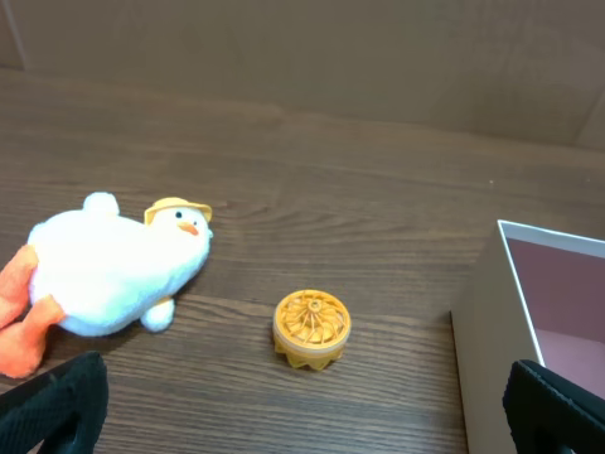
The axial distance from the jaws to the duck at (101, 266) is 13.1 cm.
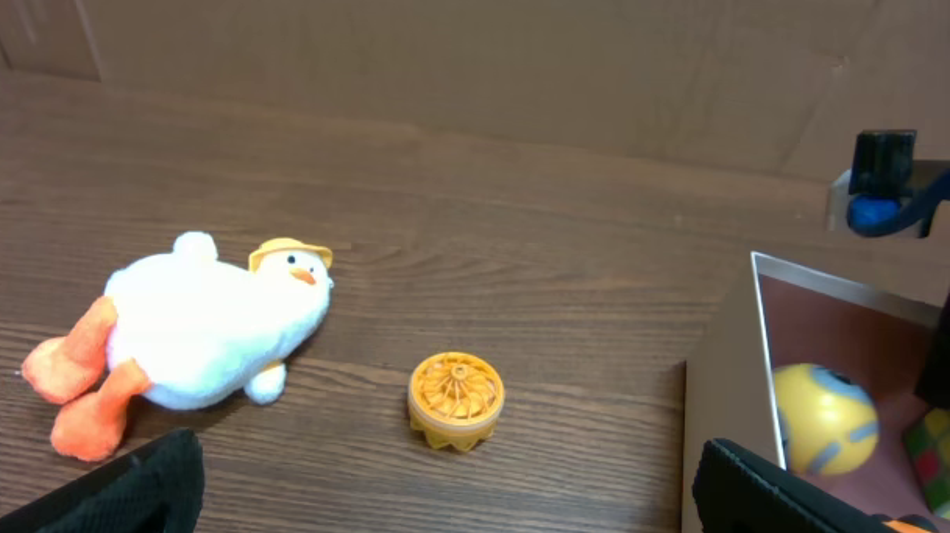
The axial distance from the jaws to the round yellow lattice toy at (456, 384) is 15.0 cm.
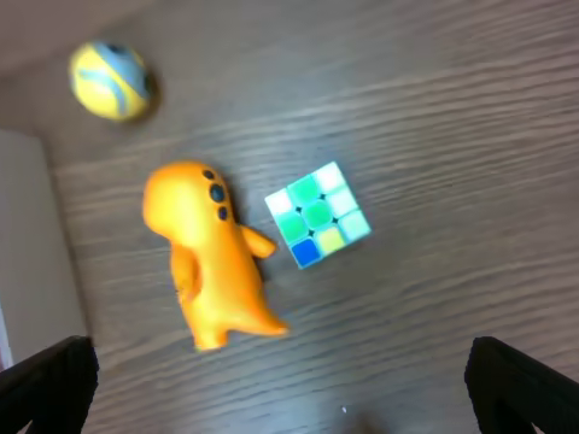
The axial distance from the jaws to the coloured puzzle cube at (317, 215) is 17.2 cm.
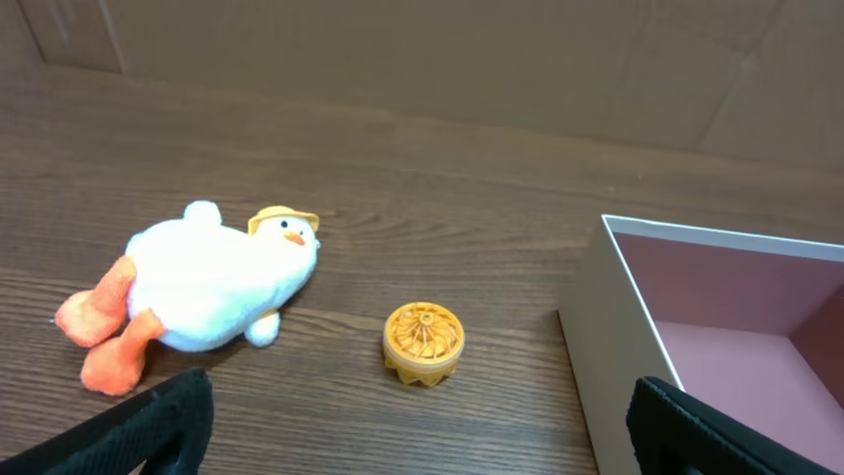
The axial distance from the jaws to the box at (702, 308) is 19.6 cm.
